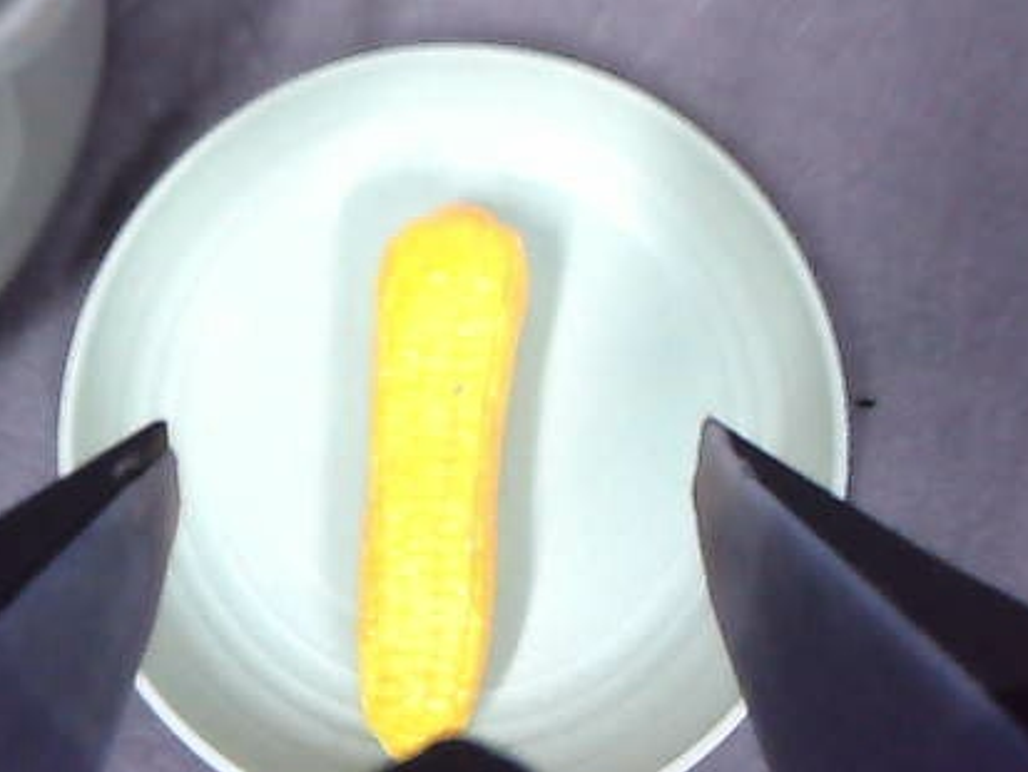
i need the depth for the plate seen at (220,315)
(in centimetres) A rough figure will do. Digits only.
32

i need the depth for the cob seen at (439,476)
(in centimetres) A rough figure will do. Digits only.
27

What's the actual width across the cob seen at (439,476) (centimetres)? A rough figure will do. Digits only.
3

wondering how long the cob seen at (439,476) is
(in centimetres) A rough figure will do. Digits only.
13

